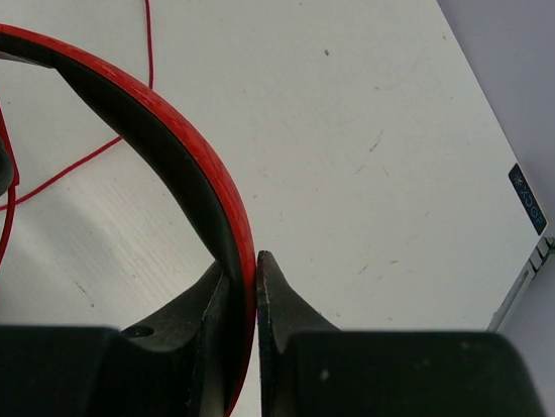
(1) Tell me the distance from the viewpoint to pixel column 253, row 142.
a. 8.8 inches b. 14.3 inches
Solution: b.
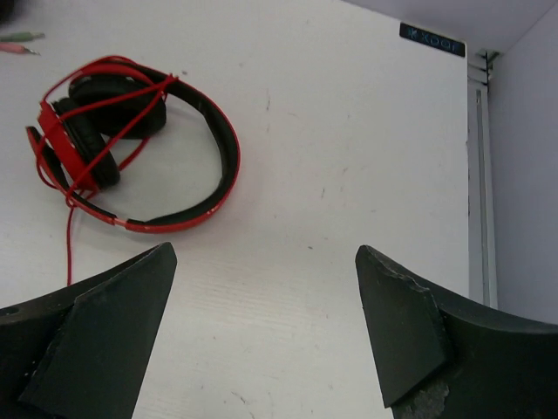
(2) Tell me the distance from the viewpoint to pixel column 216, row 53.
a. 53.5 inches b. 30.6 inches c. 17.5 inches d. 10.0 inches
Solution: c.
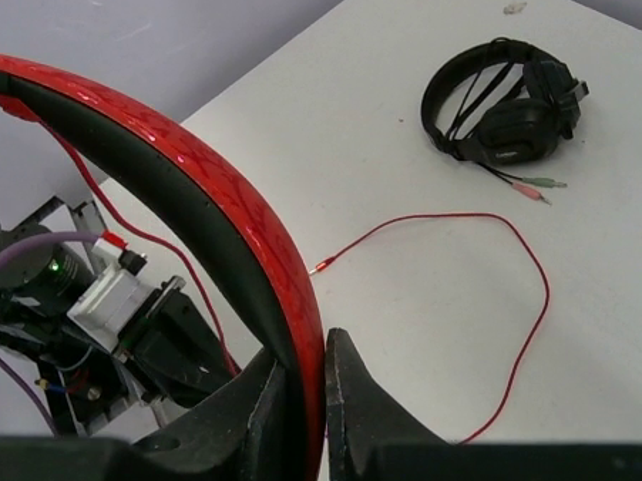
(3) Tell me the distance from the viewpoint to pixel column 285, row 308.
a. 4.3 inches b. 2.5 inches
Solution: a.
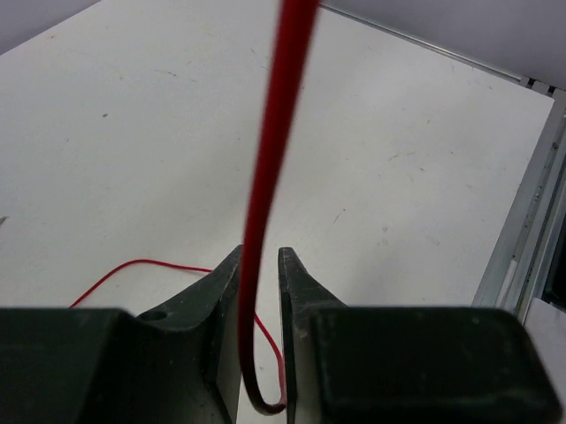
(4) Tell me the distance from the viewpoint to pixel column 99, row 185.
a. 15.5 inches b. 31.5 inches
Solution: a.
